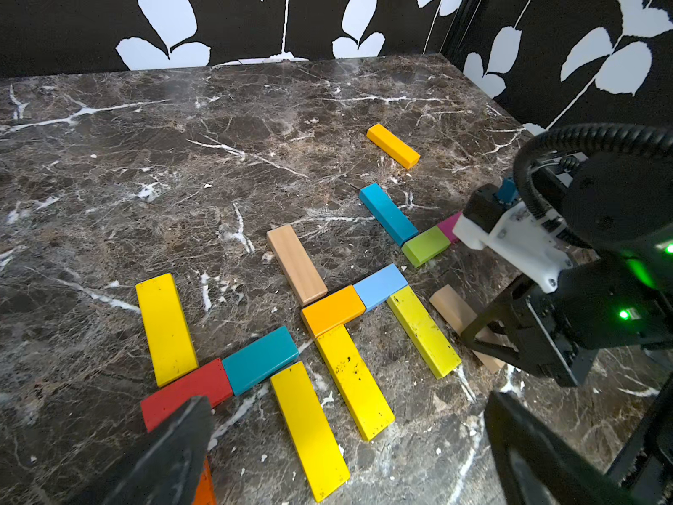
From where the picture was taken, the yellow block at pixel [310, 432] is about 9.0in away.
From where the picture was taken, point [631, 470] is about 10.9in away.
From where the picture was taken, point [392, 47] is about 26.6in away.
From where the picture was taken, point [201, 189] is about 13.7in away.
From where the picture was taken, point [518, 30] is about 24.0in away.
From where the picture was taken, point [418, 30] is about 26.5in away.
